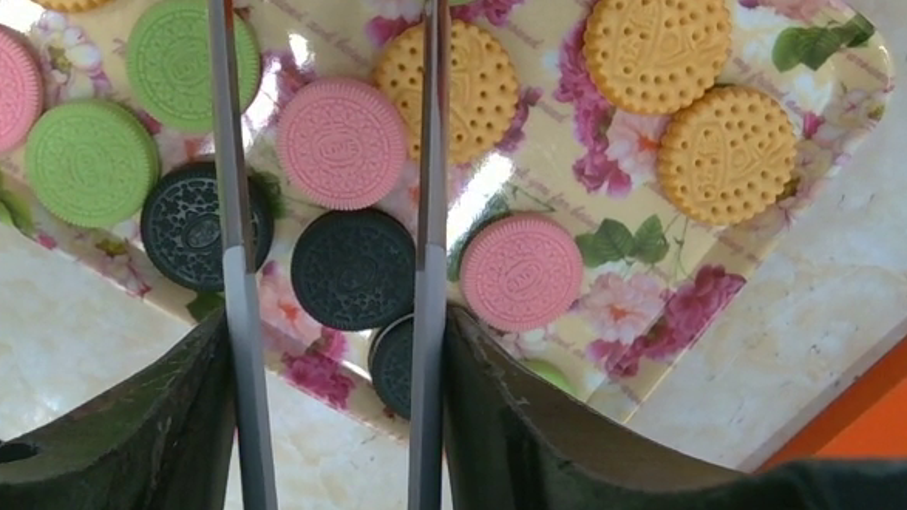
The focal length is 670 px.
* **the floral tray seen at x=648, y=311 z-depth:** 26.0 centimetres
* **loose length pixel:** no loose length in this image
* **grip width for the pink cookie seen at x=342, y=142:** 4.4 centimetres
